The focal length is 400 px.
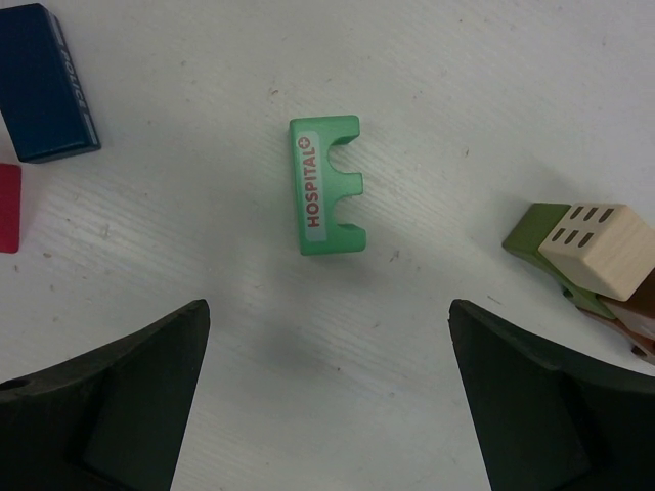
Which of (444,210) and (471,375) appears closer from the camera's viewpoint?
(471,375)

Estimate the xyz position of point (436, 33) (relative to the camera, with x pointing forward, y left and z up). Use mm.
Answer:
(192, -49, 105)

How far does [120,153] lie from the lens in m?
0.185

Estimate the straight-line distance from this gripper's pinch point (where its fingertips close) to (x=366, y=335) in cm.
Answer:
6.9

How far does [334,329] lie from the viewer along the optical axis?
8.20 inches

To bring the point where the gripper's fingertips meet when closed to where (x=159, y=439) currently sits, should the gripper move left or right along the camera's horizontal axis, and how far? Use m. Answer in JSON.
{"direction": "left", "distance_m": 0.045}

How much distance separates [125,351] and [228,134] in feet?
0.403

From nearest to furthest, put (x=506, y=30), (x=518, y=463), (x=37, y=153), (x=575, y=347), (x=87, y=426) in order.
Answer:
(x=87, y=426) < (x=518, y=463) < (x=37, y=153) < (x=506, y=30) < (x=575, y=347)

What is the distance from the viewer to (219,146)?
0.189m

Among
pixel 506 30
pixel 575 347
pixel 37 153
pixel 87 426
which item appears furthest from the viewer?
pixel 575 347

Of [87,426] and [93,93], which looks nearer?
[87,426]

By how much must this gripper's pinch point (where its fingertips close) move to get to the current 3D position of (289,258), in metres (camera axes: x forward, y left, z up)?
(0.051, 0.022, 0.015)

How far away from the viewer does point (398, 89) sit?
0.637 feet

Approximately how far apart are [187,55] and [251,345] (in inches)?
5.55

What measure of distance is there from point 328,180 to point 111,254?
0.110 meters

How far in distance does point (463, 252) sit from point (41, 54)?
211 mm

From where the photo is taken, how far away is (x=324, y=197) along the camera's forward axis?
172mm

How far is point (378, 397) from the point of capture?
0.710 feet

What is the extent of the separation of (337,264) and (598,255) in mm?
113

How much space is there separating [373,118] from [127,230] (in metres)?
0.129

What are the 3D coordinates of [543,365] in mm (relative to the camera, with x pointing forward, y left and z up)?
(84, -44, -24)

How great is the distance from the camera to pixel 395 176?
7.88 inches

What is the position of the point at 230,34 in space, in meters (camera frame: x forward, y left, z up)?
(0.183, 0.048, 0.100)

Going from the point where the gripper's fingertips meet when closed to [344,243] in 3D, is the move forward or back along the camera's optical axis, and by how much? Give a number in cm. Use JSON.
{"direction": "forward", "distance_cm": 2.8}

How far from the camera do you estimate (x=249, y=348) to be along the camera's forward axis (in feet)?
0.672

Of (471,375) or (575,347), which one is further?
(575,347)

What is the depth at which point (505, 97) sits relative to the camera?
0.656 feet
